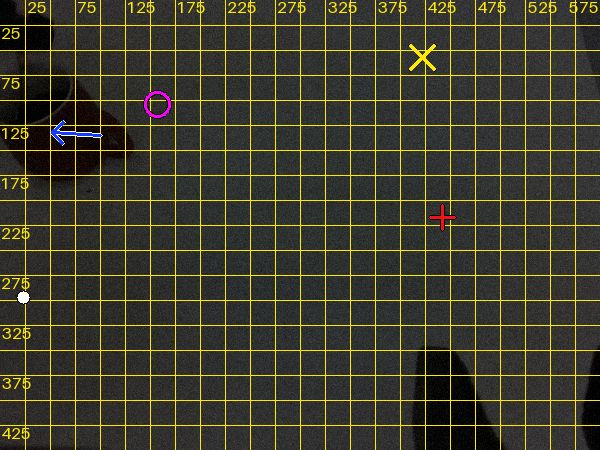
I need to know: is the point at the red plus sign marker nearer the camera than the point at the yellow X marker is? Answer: yes
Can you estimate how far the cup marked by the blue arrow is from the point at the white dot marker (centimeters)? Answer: 15 cm
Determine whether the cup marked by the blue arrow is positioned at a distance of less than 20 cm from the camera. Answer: no
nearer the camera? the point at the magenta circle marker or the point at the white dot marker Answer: the point at the white dot marker
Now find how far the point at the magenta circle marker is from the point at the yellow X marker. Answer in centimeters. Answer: 31 cm
